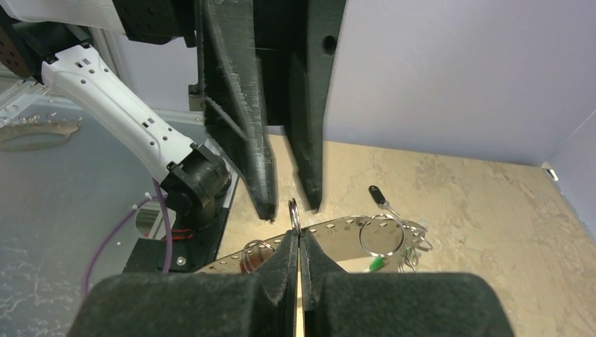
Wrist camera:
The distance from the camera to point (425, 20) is 55.7 centimeters.
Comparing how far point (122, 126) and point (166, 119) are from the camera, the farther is point (166, 119).
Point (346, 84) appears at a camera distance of 65.5 centimeters.
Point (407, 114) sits 69.8 centimeters from the camera.
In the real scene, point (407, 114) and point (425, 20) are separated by 20.4 centimeters, point to point.
